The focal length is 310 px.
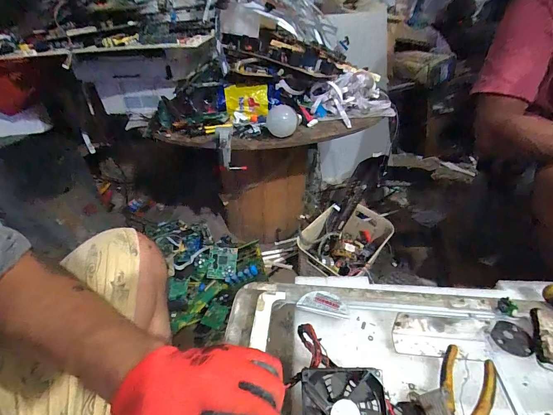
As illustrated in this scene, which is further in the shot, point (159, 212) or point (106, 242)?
point (159, 212)

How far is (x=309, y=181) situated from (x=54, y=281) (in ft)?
3.519

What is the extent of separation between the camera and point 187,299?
85.0cm

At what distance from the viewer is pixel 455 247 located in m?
1.001

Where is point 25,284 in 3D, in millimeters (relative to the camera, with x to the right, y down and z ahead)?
(-243, 75, 299)

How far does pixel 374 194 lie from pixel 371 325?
929 mm

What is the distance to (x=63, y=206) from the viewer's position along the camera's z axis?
3.460 feet

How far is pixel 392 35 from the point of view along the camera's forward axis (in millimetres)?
1459

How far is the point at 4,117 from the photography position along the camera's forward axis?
3.083ft

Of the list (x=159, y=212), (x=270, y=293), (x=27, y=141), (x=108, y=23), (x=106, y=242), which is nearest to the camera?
(x=106, y=242)

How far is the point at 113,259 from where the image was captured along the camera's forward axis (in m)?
0.416

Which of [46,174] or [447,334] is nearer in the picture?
[447,334]

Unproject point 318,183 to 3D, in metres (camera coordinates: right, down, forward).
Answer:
(0.180, -0.103, 1.311)

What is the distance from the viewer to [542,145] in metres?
0.603

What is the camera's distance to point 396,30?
1488mm

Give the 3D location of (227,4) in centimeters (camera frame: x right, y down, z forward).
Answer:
(-11.7, -49.0, 74.4)

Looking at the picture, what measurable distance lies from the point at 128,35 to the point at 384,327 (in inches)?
29.31

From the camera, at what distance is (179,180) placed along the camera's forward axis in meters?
1.295

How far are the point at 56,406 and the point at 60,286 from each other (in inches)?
4.89

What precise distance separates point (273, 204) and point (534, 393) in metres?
0.686

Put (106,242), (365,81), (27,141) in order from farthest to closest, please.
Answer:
(27,141) → (365,81) → (106,242)

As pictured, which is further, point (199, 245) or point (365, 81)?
point (199, 245)

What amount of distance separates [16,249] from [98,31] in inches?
20.95
